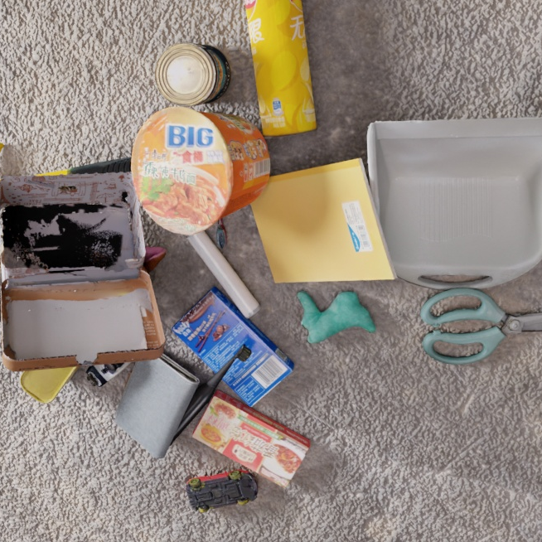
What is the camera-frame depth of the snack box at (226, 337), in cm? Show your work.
Opposite edges: (192, 307), (274, 387)
Real size parallel to the image plane ≈ 15.8 cm
Apparent size = sqrt((274 - 192)^2 + (387 - 307)^2) = 115 px
Focal length ≈ 760 px
Depth = focal length * real size / apparent size = 760 * 15.8 / 115 = 104.4 cm
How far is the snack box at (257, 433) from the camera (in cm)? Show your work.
Opposite edges: (203, 413), (300, 466)
Real size parallel to the image plane ≈ 15.6 cm
Apparent size = sqrt((300 - 203)^2 + (466 - 413)^2) = 111 px
Depth = focal length * real size / apparent size = 760 * 15.6 / 111 = 106.8 cm
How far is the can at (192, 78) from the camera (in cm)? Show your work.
Opposite edges: (154, 74), (230, 74)
Real size parallel to the image plane ≈ 9.3 cm
Apparent size = 230 - 154 = 76 px
Depth = focal length * real size / apparent size = 760 * 9.3 / 76 = 93.0 cm
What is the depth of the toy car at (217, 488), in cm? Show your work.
Opposite edges: (186, 496), (258, 483)
Real size parallel to the image plane ≈ 10.4 cm
Apparent size = sqrt((258 - 186)^2 + (496 - 483)^2) = 73 px
Depth = focal length * real size / apparent size = 760 * 10.4 / 73 = 108.3 cm
